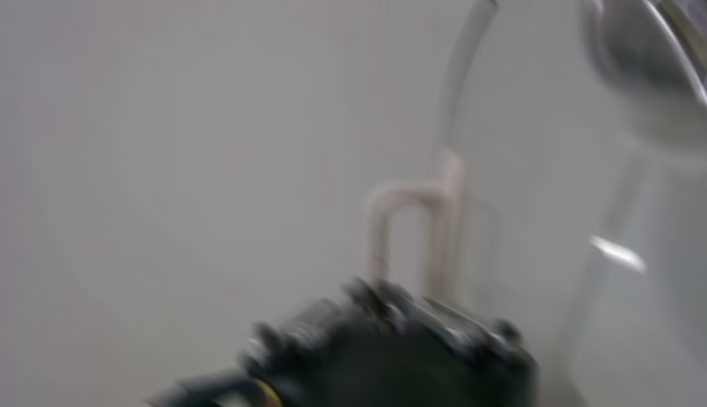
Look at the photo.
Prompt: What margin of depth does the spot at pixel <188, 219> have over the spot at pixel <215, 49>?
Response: 0.085 m.

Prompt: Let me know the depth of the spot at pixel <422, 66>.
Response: 0.493 m.

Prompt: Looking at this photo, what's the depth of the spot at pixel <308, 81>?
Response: 0.510 m.

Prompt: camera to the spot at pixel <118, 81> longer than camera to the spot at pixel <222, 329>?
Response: No.

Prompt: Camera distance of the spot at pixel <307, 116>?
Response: 0.527 m.

